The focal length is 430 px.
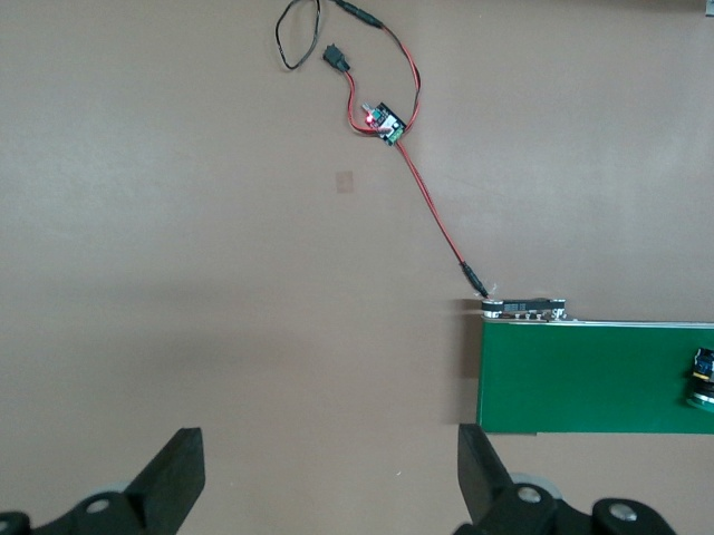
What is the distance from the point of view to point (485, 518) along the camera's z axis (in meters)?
0.095

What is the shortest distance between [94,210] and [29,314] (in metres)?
0.177

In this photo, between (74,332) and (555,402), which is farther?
(74,332)

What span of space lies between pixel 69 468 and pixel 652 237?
0.916 metres

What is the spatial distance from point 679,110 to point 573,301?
0.302 meters

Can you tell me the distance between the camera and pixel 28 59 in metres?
0.566

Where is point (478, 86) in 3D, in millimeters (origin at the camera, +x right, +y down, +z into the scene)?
(160, -254, 587)

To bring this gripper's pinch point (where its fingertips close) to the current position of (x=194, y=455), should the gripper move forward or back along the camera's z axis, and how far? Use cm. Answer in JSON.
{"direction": "back", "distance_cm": 2.0}

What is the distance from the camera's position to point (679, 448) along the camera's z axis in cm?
66.0

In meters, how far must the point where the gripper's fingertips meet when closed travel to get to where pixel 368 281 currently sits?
0.454

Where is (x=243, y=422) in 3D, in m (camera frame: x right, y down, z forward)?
(-0.172, 0.222, 0.634)

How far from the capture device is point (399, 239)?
609mm

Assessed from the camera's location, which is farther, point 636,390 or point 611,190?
point 611,190

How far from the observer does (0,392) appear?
0.615 meters

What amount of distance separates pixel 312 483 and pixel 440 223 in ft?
1.410

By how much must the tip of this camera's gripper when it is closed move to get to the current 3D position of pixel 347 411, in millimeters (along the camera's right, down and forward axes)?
(-9, 144, 472)

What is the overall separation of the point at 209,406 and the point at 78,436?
0.646ft

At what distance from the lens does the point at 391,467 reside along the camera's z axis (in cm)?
64.9

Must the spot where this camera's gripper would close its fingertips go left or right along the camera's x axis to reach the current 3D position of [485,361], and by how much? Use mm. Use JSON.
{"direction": "right", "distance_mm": 174}

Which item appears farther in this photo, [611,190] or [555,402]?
[611,190]

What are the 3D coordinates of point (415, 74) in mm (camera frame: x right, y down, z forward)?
(74, -269, 583)

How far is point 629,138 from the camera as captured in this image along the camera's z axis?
60.1 centimetres

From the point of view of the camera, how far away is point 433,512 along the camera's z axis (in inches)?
25.95

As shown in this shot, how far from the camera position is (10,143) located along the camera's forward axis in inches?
22.72

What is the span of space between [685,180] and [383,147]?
435 millimetres
